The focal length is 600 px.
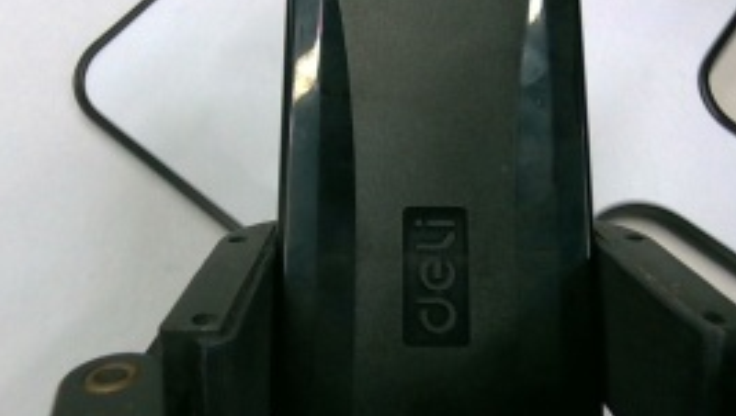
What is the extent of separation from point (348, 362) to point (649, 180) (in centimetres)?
13.7

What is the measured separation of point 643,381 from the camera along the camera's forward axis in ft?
0.24

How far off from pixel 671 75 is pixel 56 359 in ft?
0.68

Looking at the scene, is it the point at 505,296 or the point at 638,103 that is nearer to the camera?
the point at 505,296

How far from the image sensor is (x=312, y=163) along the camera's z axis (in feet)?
0.29

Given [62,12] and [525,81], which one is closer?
[525,81]

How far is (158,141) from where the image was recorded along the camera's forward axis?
187 millimetres

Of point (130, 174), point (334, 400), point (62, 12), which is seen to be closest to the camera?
point (334, 400)

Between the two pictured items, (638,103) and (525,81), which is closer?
(525,81)

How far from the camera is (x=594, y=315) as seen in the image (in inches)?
3.22

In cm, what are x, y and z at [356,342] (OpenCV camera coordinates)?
(-0.1, 1.9, 8.2)

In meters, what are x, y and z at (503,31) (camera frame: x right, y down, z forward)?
(0.020, -0.027, 0.090)

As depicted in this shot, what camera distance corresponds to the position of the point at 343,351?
81mm

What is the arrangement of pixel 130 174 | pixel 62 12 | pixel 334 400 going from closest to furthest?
pixel 334 400 → pixel 130 174 → pixel 62 12

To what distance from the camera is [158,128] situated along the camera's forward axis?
188 mm

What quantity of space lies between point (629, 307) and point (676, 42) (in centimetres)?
15.9

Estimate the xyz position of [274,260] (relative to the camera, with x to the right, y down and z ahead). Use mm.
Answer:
(-13, 8, 86)

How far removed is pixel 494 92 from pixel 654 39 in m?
0.14

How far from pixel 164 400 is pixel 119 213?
13.5 cm

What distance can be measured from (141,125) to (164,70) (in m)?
0.02

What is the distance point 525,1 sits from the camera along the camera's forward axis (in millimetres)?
91

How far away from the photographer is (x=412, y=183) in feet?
0.28

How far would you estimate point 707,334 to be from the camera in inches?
2.41
